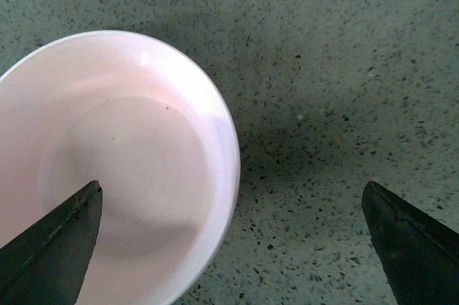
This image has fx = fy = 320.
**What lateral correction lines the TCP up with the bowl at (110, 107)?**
5.8 centimeters to the left

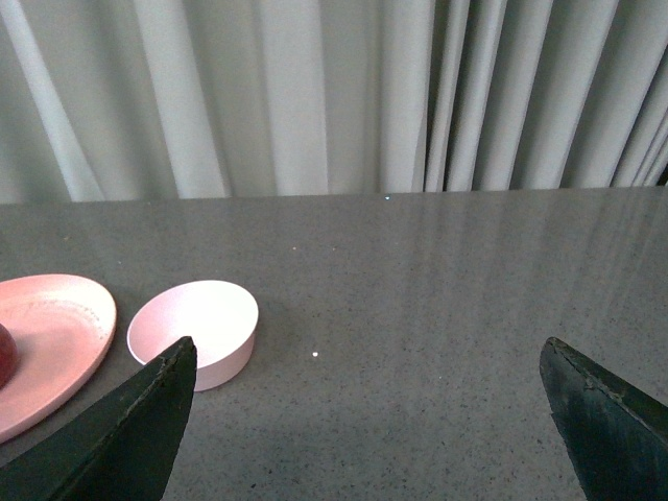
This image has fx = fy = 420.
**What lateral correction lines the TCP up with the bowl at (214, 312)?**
13.5 centimeters to the left

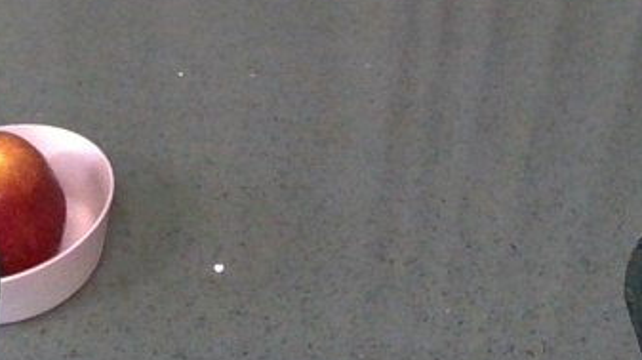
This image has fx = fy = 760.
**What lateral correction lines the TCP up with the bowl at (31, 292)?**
11.1 centimeters to the left

